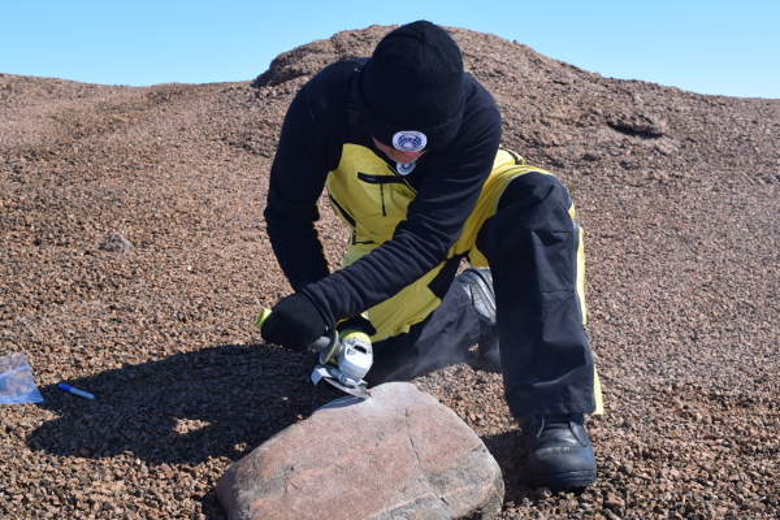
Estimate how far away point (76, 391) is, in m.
2.654
